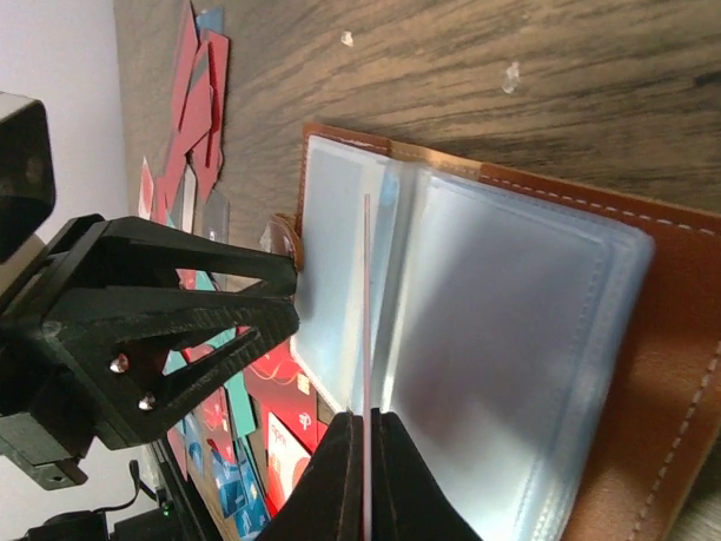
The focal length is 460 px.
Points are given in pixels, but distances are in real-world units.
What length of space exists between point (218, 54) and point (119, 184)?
0.503 m

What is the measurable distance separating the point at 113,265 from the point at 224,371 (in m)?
0.065

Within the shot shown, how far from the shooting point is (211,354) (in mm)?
181

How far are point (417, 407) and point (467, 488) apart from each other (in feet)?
0.081

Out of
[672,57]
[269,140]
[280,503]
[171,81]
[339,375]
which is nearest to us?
[672,57]

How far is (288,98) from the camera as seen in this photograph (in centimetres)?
20.4

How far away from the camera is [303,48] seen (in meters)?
0.189

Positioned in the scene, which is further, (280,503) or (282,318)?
(280,503)

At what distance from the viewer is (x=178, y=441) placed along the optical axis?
49.3 cm

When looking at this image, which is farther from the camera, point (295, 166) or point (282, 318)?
point (295, 166)

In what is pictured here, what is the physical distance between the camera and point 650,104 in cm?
8.3

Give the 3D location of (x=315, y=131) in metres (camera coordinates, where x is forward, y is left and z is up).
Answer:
(0.183, 0.018, 0.055)

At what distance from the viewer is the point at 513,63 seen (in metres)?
0.106

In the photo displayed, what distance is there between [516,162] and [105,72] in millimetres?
733

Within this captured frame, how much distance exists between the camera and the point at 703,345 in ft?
0.242

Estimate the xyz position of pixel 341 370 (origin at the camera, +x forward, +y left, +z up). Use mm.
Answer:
(165, 7, -36)

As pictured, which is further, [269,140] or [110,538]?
[110,538]

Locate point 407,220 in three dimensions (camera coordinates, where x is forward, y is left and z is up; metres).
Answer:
(0.127, -0.013, 0.014)

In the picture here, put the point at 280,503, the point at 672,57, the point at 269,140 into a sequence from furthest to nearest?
the point at 280,503 → the point at 269,140 → the point at 672,57

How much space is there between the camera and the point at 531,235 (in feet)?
0.300

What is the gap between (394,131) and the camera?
0.145 metres

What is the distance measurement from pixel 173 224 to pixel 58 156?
373mm

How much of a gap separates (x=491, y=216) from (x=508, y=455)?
0.053 meters
